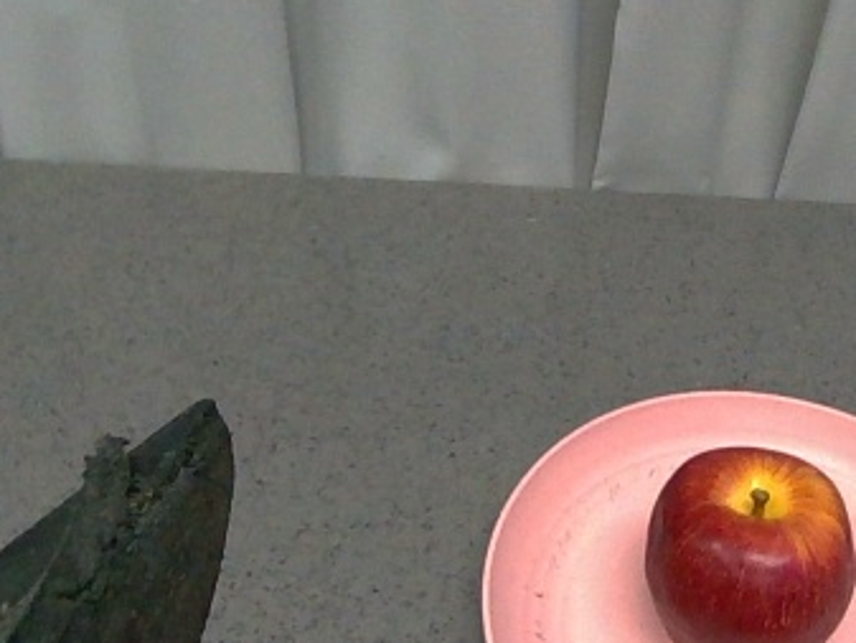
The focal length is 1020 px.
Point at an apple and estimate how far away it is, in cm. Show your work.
Location: (750, 550)
Endpoints: (646, 564), (854, 564)
Apparent size = 854 - 646 = 208 px
Real size: about 7.4 cm
Depth = focal length * real size / apparent size = 1020 * 7.4 / 208 = 36.3 cm
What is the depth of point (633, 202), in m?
0.690
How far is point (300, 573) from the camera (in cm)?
42.4
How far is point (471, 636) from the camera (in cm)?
40.2
